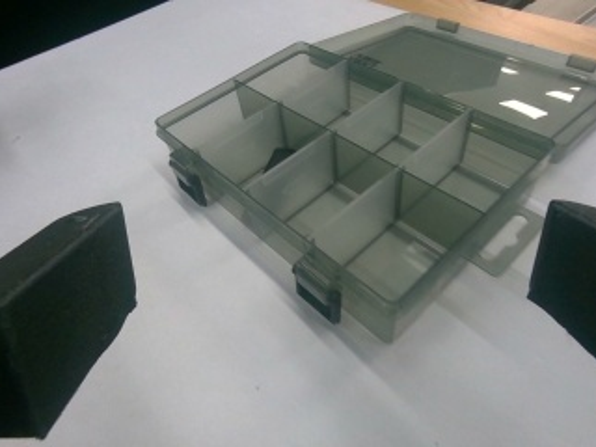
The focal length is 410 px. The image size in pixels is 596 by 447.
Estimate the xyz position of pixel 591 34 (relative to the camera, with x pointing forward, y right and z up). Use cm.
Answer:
(37.3, 27.5, 17.7)

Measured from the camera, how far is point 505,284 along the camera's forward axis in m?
0.198

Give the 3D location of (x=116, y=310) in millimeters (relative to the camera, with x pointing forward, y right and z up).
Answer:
(84, -38, -18)

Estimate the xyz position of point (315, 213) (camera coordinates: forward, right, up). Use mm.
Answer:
(245, 11, 6)

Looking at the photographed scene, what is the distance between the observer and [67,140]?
33.4cm

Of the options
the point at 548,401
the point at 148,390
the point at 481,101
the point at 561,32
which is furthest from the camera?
the point at 561,32

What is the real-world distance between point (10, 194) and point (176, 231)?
0.146m

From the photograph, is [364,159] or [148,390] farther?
[364,159]

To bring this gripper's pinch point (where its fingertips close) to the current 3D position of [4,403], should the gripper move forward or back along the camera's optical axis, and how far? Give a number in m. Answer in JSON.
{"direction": "back", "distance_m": 0.053}

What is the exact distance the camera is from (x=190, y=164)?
23.9 centimetres

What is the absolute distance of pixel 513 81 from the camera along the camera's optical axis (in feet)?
0.998

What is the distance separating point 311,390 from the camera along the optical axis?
178mm

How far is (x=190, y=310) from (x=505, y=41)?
1.081 feet

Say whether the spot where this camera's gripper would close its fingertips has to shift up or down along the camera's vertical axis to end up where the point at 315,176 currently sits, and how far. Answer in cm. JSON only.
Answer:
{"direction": "up", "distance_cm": 3.7}

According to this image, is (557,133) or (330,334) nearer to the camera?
(330,334)

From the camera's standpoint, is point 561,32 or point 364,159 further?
point 561,32

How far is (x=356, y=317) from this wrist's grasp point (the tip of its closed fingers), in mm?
88

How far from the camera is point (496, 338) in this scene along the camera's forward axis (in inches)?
7.15

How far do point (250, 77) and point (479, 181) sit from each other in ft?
0.553

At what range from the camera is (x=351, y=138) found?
0.808ft

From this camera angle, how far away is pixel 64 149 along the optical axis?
0.325 metres

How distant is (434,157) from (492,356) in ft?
0.351

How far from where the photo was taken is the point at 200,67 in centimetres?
38.8

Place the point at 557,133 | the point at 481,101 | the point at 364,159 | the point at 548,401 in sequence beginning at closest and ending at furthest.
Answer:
1. the point at 548,401
2. the point at 364,159
3. the point at 557,133
4. the point at 481,101

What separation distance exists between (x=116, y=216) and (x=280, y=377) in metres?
0.125

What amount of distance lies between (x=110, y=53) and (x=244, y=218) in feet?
1.063

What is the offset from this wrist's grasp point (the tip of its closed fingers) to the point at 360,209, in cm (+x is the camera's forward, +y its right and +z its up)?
(8.5, 2.0, 1.5)
